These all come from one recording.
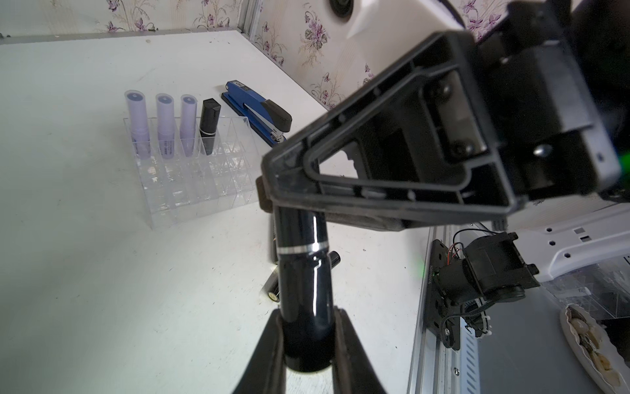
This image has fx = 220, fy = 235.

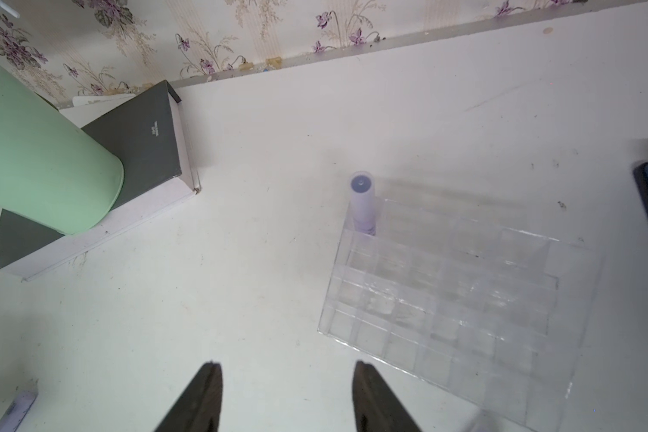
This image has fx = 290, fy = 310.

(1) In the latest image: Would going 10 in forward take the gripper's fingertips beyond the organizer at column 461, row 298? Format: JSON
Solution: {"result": true}
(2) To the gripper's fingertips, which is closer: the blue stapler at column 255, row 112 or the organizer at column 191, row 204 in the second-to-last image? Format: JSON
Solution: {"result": "organizer"}
